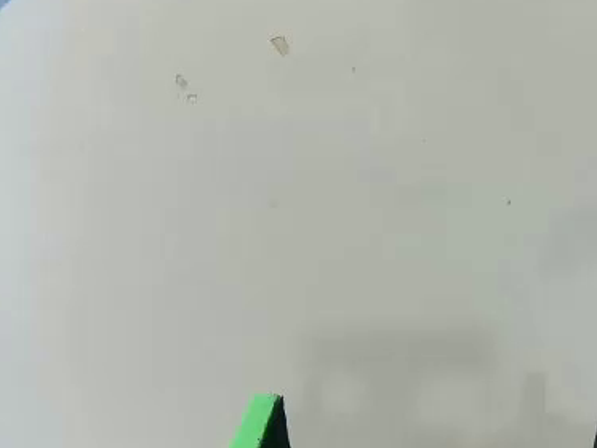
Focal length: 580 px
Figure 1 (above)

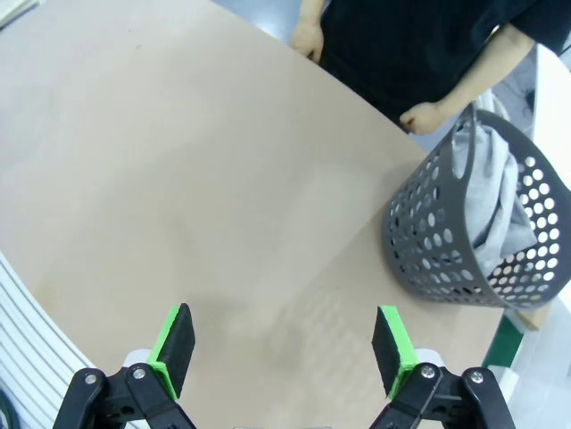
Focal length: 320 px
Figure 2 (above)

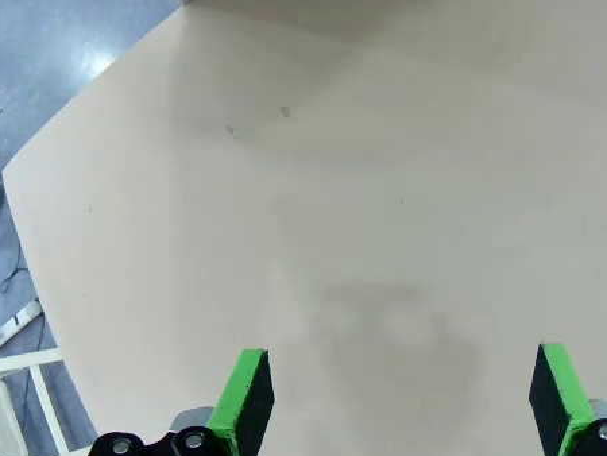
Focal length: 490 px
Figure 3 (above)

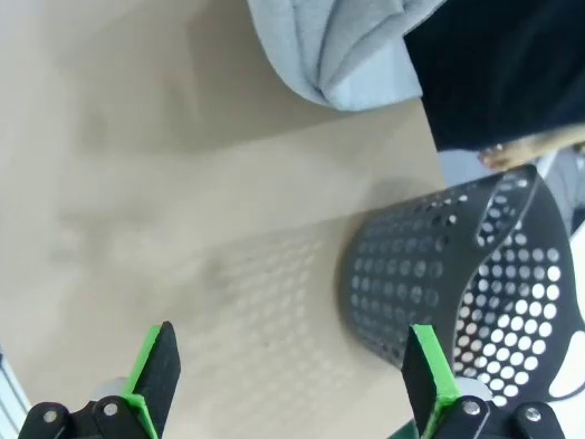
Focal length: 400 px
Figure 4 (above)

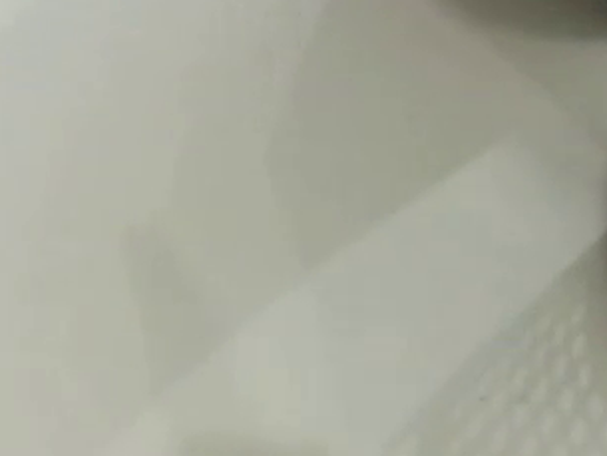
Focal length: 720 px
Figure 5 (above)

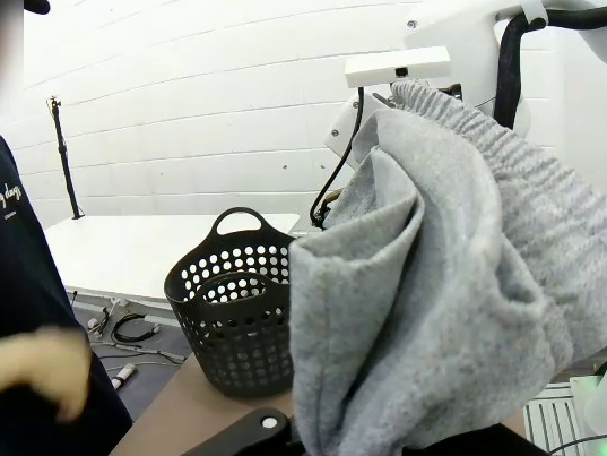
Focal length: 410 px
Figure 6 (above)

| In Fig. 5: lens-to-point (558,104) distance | 0.478 metres |
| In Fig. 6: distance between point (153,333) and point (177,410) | 1.817 metres |
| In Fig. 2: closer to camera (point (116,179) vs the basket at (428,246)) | The basket at (428,246) |
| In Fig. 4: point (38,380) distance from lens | 0.324 metres |
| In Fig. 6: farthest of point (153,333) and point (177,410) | Point (153,333) |
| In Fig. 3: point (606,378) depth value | 0.340 metres |
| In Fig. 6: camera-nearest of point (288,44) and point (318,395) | Point (318,395) |
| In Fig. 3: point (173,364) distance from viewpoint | 0.465 metres |
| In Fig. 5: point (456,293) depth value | 0.428 metres |
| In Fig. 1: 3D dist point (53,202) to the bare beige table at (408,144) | 0.206 metres |
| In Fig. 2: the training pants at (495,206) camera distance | 0.312 metres |
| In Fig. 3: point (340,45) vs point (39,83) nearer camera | Point (340,45) |
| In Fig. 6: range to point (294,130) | 1.786 metres |
